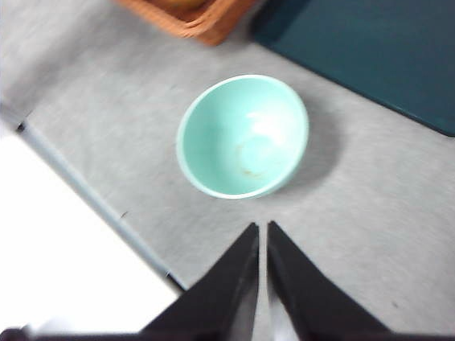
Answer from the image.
**remaining gripper advance to the teal-green bowl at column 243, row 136 (centimetres)? No need to be exact.**
26

**Exercise: find the lateral displacement from the fingertips to the teal-green bowl. Answer in centimetres. No need to be exact.**
2 to the left

